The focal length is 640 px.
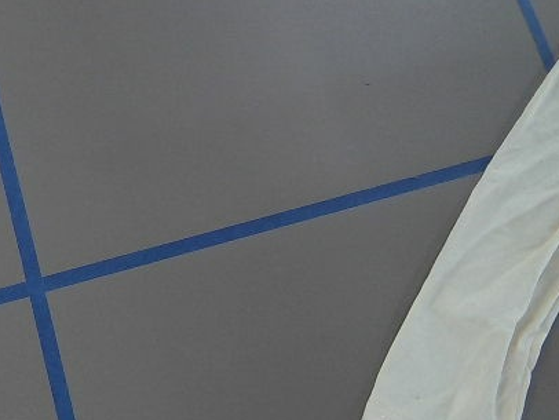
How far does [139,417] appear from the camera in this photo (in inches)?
15.18

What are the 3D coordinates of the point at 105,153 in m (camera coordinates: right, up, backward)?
(-0.117, 0.038, -0.426)

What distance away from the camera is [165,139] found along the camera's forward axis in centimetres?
43.5

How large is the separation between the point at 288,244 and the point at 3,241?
0.18m

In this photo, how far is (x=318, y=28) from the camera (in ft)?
1.56

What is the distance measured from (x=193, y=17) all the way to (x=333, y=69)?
0.11 metres

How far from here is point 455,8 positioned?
0.50 m

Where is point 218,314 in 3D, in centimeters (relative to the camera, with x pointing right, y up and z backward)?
(-4.0, -6.8, -41.0)

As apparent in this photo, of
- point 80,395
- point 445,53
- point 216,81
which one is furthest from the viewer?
point 445,53

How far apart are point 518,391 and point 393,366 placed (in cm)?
8.2

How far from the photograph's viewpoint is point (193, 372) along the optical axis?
398 millimetres

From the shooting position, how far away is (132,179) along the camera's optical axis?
0.42 metres

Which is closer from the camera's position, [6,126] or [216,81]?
[6,126]

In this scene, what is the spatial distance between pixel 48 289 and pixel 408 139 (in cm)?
26.6

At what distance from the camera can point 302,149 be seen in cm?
44.9

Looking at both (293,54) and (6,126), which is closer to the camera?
(6,126)

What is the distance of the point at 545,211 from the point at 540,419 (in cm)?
14.0

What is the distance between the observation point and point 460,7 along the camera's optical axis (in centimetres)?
50.0

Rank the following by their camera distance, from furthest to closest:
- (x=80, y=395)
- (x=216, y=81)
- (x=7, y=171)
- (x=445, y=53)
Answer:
(x=445, y=53) > (x=216, y=81) > (x=7, y=171) > (x=80, y=395)

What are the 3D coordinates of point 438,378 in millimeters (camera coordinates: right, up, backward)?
(102, -108, -415)

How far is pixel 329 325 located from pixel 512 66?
241mm

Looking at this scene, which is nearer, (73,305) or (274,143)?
(73,305)

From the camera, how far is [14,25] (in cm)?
44.0
